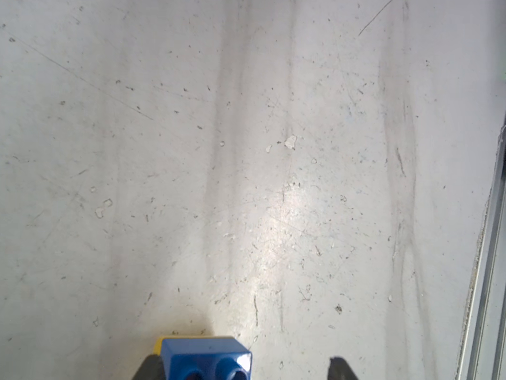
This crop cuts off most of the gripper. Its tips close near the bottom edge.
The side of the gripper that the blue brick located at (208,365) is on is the left.
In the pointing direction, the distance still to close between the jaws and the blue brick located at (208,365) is 1.5 cm.
